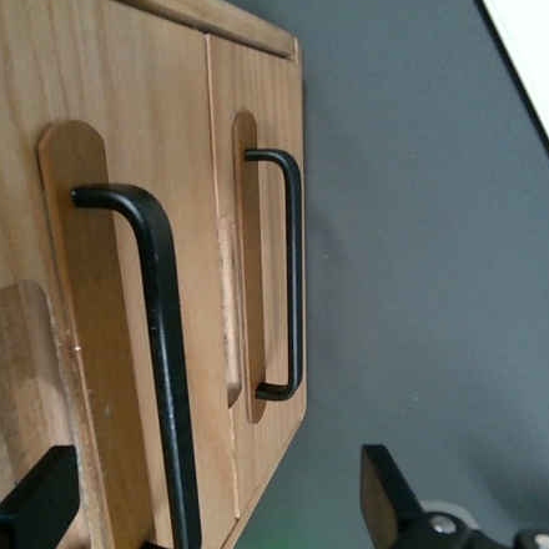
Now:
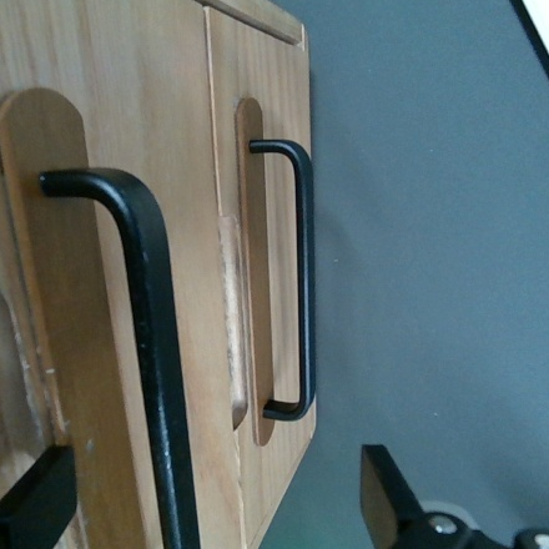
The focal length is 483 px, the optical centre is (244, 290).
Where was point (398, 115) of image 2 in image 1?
[383, 123]
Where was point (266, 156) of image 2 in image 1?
[259, 164]
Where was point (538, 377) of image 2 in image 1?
[508, 365]
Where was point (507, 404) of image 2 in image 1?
[480, 390]
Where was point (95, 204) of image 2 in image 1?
[114, 213]
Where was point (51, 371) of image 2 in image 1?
[78, 348]
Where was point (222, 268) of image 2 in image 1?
[220, 264]
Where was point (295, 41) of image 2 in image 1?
[288, 55]
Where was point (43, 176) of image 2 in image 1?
[74, 191]
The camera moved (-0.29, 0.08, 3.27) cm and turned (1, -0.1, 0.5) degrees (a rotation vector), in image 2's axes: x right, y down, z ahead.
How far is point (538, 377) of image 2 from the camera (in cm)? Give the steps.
In image 1: (508, 365)
Lens distortion: small
Without the rotation = (508, 365) rotated by (-1, 0.1, -0.5) degrees = (511, 371)
Shift in x = 511 − 538 = -27 px
Pixels from centre = 511 − 244 = 267 px
Depth = (focal length × move right − pixels from centre × move ahead) ÷ shift = (483 × (-0.29) − 267 × 3.27) ÷ (-27) = (-140.07 − 873.09) ÷ (-27) = -1013.16 ÷ (-27) = 37.5 cm
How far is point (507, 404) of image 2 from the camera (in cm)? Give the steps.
In image 1: (480, 390)
Lens distortion: small
Without the rotation = (480, 390) rotated by (-1, 0.1, -0.5) degrees = (483, 397)
Shift in x = 483 − 507 = -24 px
Pixels from centre = 483 − 244 = 239 px
Depth = (focal length × move right − pixels from centre × move ahead) ÷ shift = (483 × (-0.29) − 239 × 3.27) ÷ (-24) = (-140.07 − 781.53) ÷ (-24) = -921.6 ÷ (-24) = 38.4 cm
